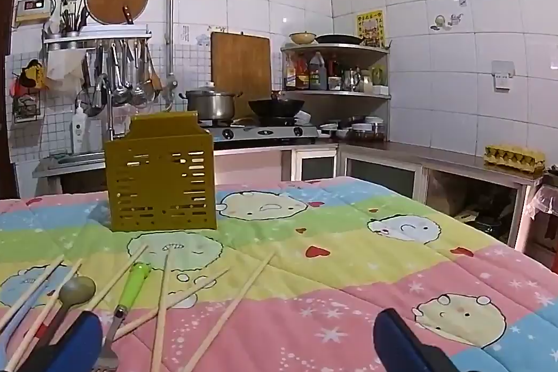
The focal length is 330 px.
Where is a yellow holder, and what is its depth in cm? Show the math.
Location: (159, 169)
Edge pixels: (105, 174), (213, 169)
Size in the image = √((213 − 105)² + (174 − 169)²) = 108 px
Physical size ≈ 14.9 cm
Distance = focal length × physical size / size in the image = 330 × 14.9 / 108 = 45.5 cm
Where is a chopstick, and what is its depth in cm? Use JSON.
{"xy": [227, 313], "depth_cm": 25.1}
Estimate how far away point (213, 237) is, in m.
0.415
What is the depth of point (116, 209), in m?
0.441
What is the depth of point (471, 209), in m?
1.290
